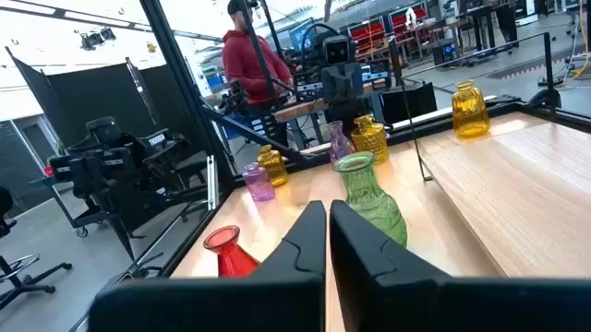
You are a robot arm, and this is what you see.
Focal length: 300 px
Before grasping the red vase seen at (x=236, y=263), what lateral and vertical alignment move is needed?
left by 7.7 centimeters, down by 16.1 centimeters
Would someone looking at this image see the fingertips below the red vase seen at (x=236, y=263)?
no
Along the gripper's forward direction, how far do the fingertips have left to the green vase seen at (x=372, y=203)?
19.7 centimeters
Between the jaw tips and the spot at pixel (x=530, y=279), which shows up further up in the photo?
the jaw tips
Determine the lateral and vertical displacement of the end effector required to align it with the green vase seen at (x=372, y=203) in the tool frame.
right by 7.3 centimeters, down by 9.6 centimeters
